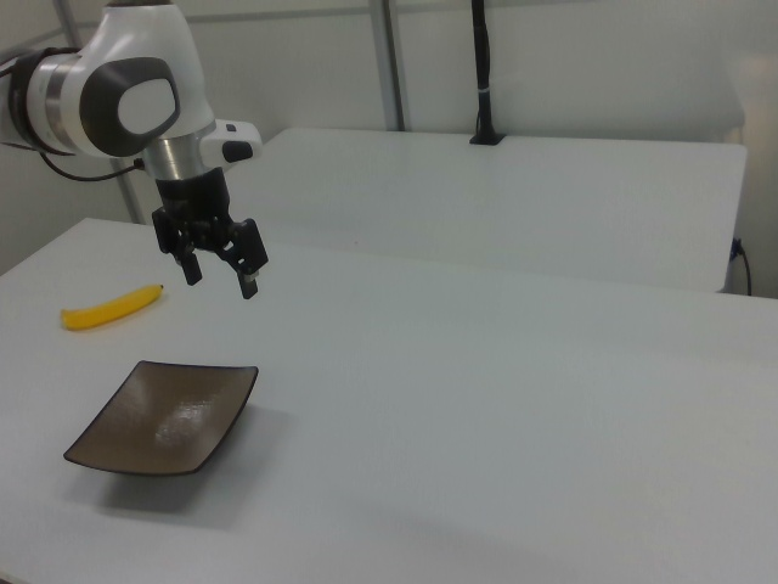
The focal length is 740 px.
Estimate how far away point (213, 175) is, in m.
0.831
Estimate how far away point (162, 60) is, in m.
0.731
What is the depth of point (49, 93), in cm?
68.4
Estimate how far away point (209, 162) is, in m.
0.806
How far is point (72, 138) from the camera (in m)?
0.693
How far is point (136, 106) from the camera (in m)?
0.694
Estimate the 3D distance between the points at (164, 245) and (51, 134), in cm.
24.1
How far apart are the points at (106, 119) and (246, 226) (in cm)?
21.2
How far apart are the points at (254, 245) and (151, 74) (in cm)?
22.9
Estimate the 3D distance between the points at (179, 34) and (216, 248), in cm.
24.2
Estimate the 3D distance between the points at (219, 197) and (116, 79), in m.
0.195
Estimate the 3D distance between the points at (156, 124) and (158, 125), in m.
0.003
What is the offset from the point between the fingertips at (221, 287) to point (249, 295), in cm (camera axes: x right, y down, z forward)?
4.1, 0.9, -3.2
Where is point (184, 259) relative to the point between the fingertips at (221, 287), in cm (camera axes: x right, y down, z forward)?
-4.6, -3.5, -0.4
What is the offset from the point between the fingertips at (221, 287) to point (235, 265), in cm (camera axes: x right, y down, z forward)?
2.9, -2.6, -5.8
